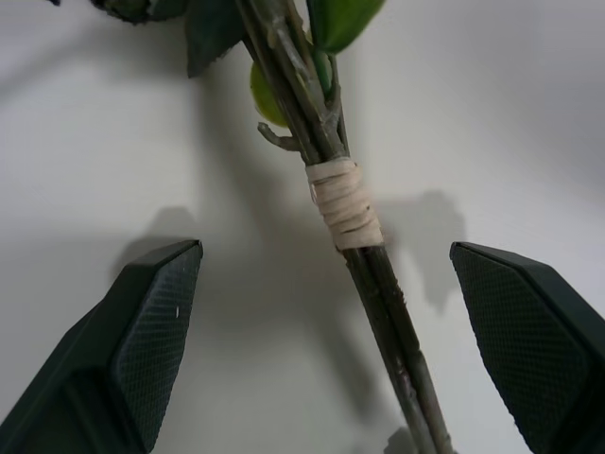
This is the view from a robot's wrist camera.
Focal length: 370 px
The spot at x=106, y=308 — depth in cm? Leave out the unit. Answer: 6.6
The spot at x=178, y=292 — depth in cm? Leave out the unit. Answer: 8.4
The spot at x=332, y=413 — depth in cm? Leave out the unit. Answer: 11.0
